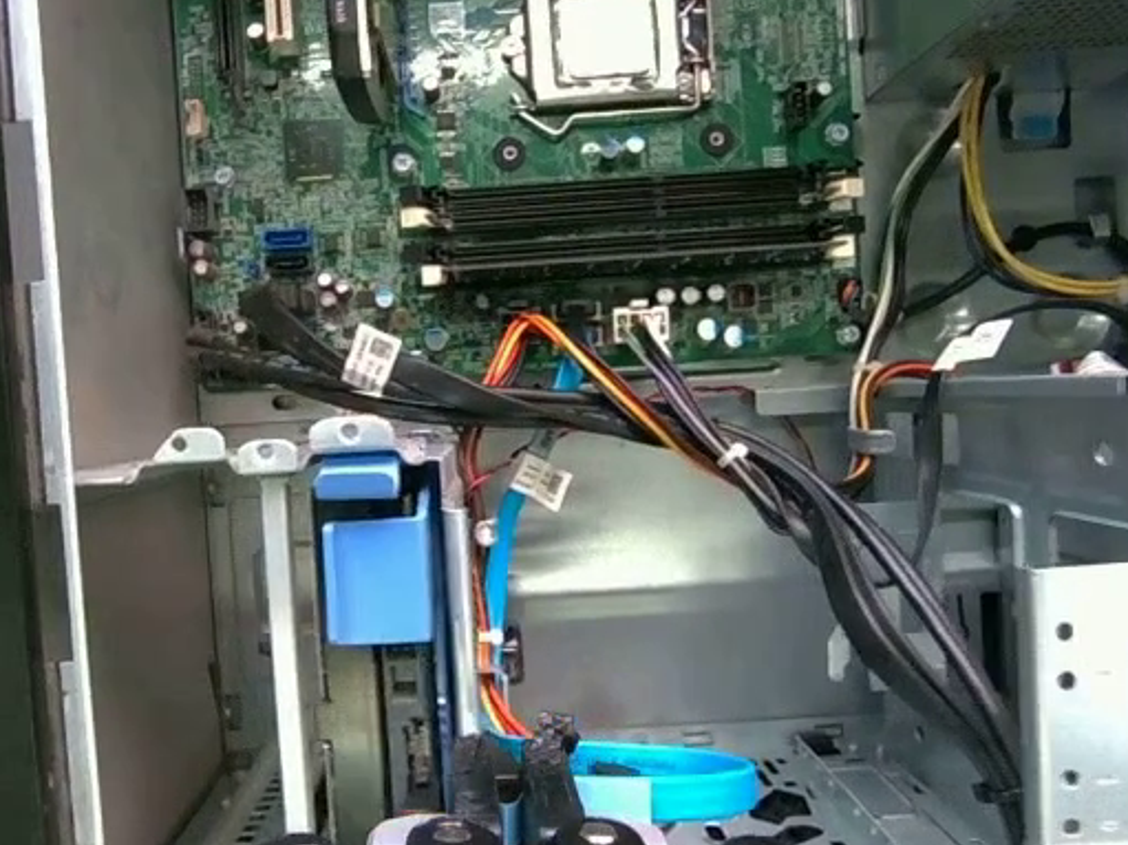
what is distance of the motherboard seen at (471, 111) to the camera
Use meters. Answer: About 0.320 m.
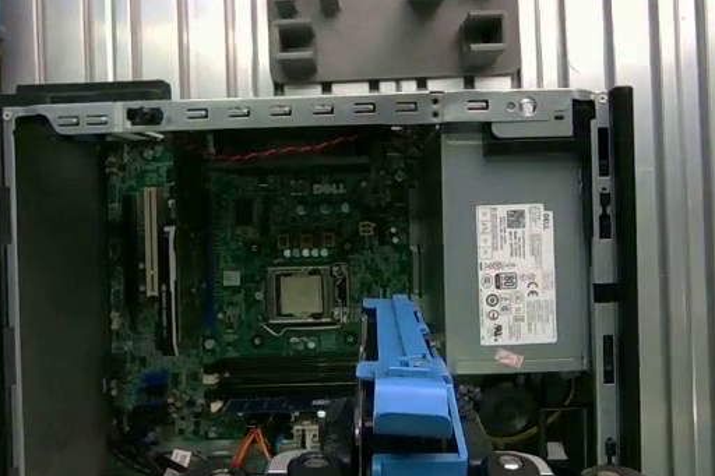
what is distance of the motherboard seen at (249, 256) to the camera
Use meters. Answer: About 0.442 m.
